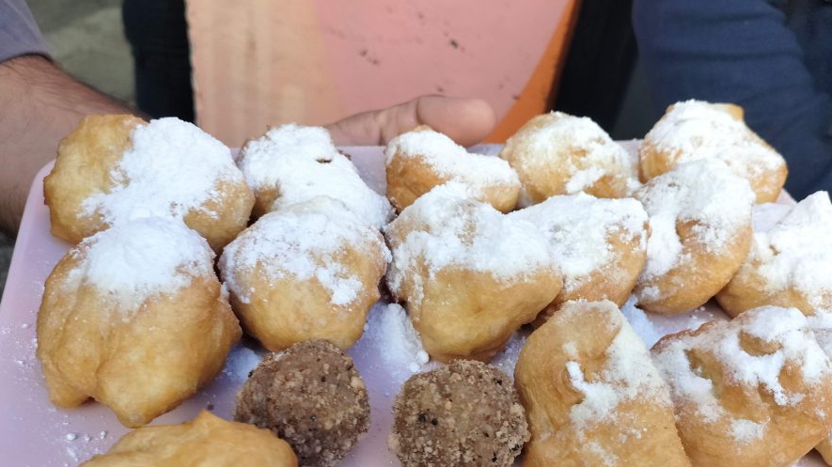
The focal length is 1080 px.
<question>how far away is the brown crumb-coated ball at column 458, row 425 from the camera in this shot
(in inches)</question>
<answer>11.5in</answer>
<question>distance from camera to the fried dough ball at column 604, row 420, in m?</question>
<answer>0.298m</answer>
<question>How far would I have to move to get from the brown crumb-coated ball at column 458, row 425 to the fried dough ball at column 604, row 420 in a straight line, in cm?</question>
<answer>4.1cm</answer>
